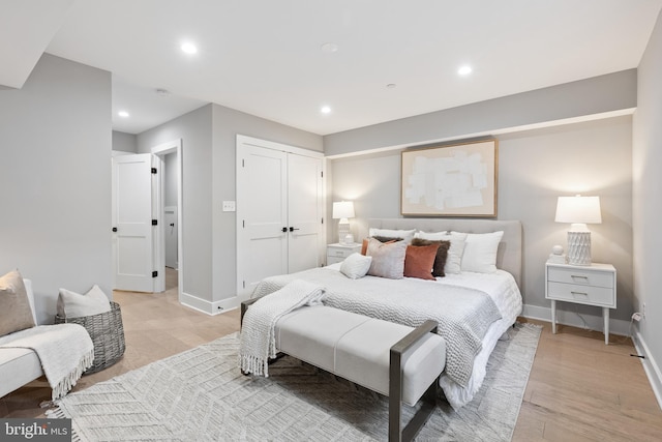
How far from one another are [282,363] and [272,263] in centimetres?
200

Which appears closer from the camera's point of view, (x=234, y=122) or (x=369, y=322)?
(x=369, y=322)

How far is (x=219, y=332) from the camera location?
10.2 ft

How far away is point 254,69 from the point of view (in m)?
2.77

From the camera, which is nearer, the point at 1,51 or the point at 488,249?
the point at 1,51

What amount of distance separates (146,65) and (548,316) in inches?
185

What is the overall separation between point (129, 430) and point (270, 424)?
781 millimetres

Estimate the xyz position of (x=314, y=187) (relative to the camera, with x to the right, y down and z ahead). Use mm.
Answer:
(-260, -538, 4992)

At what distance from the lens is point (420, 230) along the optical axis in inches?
161

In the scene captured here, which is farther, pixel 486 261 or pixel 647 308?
pixel 486 261

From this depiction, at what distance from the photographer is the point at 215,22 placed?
2.07 m

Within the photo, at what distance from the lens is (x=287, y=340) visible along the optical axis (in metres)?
2.03

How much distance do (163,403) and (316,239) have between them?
130 inches

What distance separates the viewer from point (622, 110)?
9.16 ft

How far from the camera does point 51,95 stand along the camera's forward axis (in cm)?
249

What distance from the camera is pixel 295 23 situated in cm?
208

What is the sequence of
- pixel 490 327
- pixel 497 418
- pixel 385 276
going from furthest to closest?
pixel 385 276
pixel 490 327
pixel 497 418

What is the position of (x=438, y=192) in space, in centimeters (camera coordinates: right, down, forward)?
(141, -38, 405)

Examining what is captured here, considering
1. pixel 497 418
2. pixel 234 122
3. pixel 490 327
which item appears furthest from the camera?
pixel 234 122

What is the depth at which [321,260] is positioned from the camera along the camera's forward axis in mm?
5168

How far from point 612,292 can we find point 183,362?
3707 mm

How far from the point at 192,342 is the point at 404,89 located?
10.7 feet

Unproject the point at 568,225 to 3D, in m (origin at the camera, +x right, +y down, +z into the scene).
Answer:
(2.50, 0.04, 3.24)
